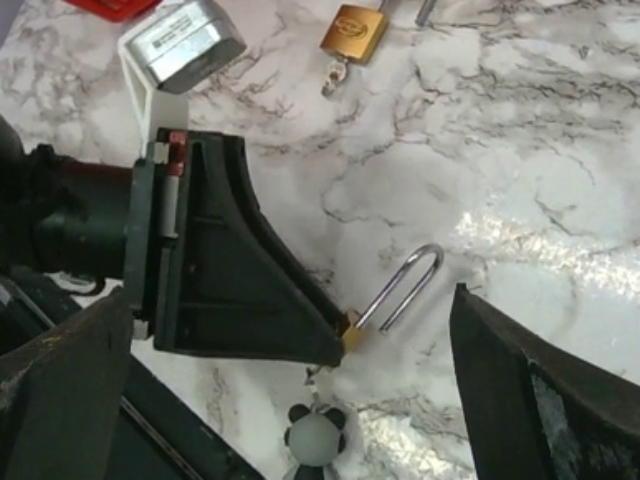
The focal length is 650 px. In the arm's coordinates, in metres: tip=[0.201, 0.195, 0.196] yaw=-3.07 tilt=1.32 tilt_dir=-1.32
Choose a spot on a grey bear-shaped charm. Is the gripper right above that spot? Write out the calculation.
Grey bear-shaped charm: at (316, 441)
Going straight down, the gripper lands at: (535, 396)
Offset right in the picture ≈ -0.106 m
Offset up in the picture ≈ -0.013 m
Picture right, in the arm's axes = (cos(yaw), sin(yaw)) = (cos(-3.07), sin(-3.07)) = (-0.997, -0.072)
Picture up, in the arm's axes = (-sin(yaw), cos(yaw)) = (0.072, -0.997)
Move = offset right × picture right + offset up × picture up = -0.106 × (-0.997, -0.072) + (-0.013) × (0.072, -0.997) = (0.105, 0.021) m
Target = tip + move = (0.201, 0.195) + (0.105, 0.021) = (0.306, 0.216) m
Distance to move = √(0.105² + 0.021²) = 0.107 m
Lined up (within 0.02 m)? 0.107 ≥ 0.02, so no
